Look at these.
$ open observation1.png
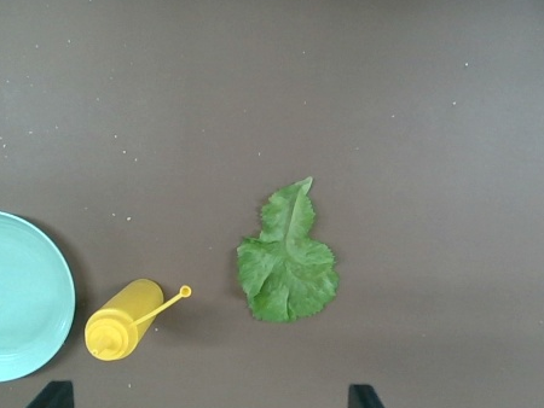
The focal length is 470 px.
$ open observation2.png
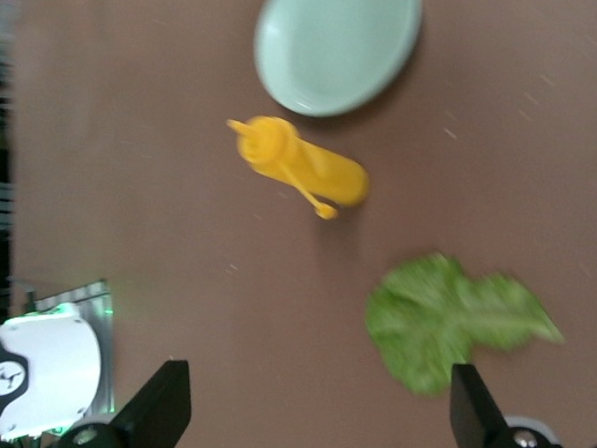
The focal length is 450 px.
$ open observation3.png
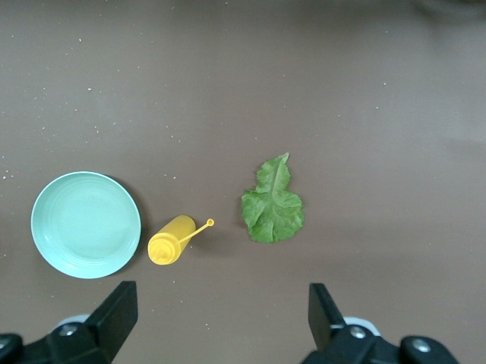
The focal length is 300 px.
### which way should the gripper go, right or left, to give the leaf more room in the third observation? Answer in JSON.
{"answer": "left"}

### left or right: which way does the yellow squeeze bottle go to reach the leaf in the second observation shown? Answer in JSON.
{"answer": "right"}

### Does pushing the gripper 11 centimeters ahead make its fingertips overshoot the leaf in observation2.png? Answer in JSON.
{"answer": false}

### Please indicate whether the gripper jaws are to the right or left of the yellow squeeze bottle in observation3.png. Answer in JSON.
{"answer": "right"}

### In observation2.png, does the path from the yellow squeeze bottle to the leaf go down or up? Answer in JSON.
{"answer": "down"}

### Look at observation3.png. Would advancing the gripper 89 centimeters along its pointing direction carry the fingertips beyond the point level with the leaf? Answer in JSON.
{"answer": true}

